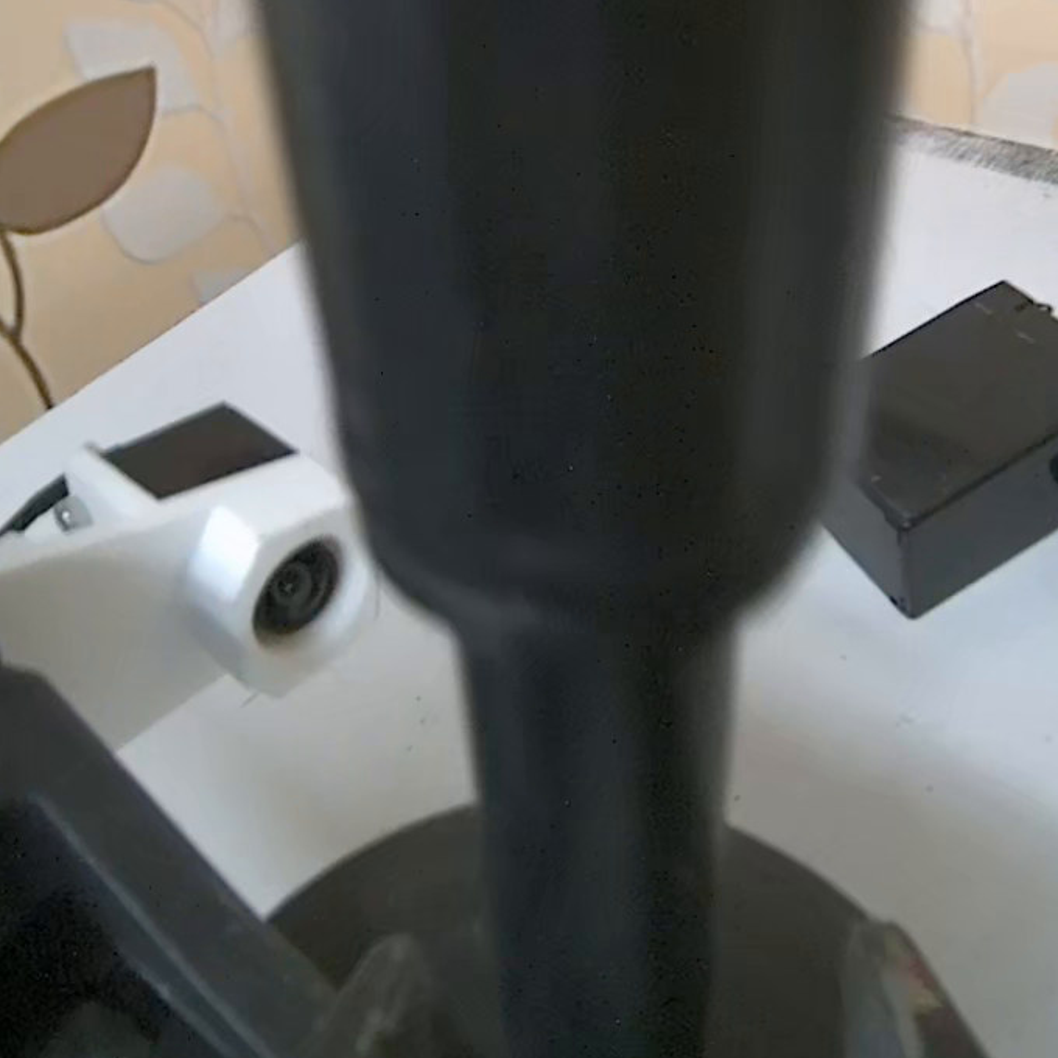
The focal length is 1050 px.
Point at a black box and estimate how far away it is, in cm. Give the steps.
Position in the image: (1007, 411)
Edges: (910, 332), (1039, 539)
Span in the image = √((1039 - 910)² + (539 - 332)²) = 244 px
Actual span ≈ 8.2 cm
Distance from the camera = focal length · actual span / span in the image = 1050 · 8.2 / 244 = 35.3 cm
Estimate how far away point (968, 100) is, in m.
0.561
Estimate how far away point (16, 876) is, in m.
0.123
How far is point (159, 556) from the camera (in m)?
0.184
